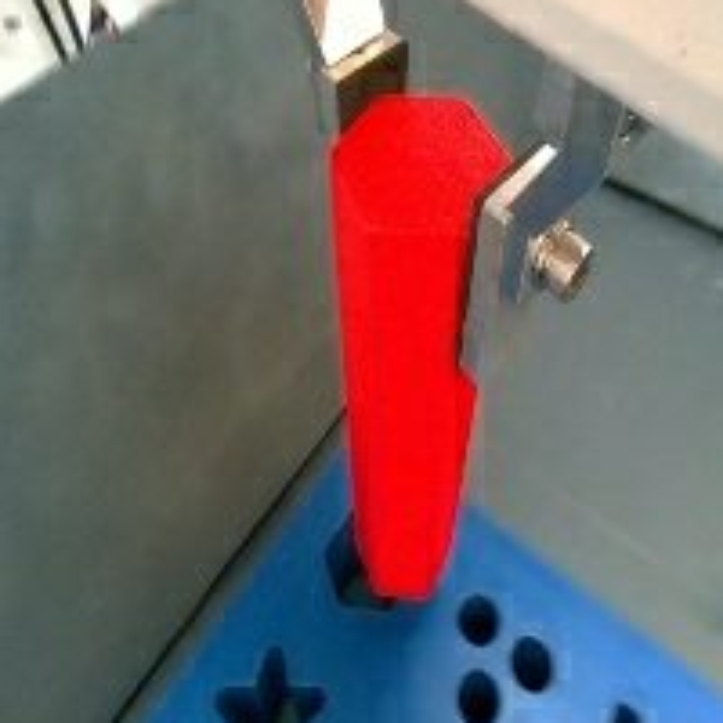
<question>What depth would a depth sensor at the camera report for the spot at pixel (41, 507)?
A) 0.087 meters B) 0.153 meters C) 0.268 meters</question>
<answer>C)</answer>
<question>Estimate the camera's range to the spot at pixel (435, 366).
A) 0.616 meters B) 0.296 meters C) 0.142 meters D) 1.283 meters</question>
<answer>C)</answer>
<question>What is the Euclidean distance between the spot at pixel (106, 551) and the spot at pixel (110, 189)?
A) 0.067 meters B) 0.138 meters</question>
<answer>B)</answer>
